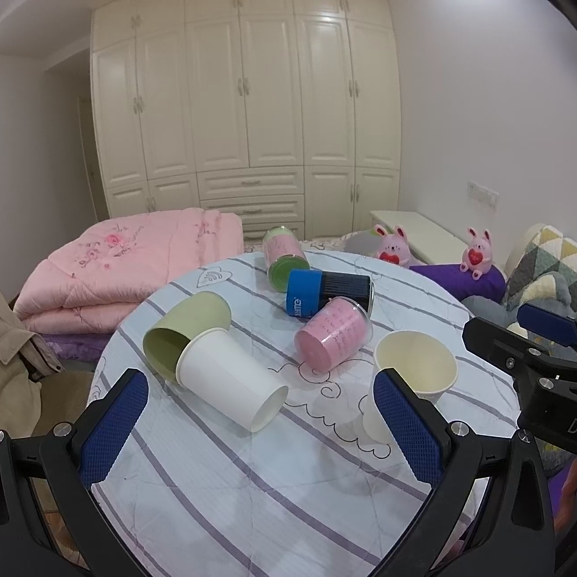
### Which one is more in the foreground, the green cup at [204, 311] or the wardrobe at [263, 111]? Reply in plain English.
The green cup.

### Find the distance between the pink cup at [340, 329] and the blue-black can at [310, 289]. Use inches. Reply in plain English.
About 3.2 in, straight-line.

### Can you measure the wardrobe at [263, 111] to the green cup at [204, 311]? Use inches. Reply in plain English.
Looks like 72.4 in.

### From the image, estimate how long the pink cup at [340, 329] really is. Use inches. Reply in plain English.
3.3 in.

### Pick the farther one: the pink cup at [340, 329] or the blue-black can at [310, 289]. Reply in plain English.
The farther one is the blue-black can.

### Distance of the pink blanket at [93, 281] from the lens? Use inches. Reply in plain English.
The depth is 32.0 in.

